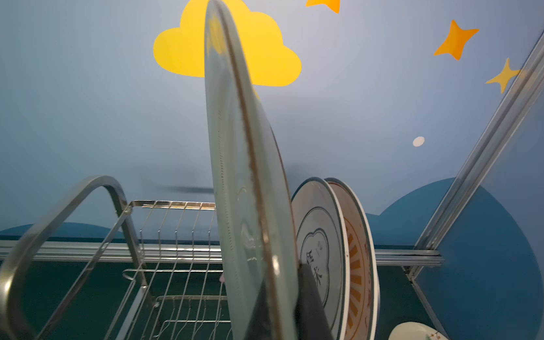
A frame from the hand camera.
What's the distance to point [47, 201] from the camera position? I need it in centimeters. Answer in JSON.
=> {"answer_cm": 52.8}
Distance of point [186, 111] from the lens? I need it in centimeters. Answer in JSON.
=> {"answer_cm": 42.9}
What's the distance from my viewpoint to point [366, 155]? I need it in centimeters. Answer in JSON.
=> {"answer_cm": 51.5}
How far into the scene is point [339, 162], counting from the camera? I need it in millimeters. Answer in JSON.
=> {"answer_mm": 519}
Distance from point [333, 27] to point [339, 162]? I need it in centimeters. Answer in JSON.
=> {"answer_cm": 26.8}
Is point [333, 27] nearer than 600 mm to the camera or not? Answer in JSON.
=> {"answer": true}
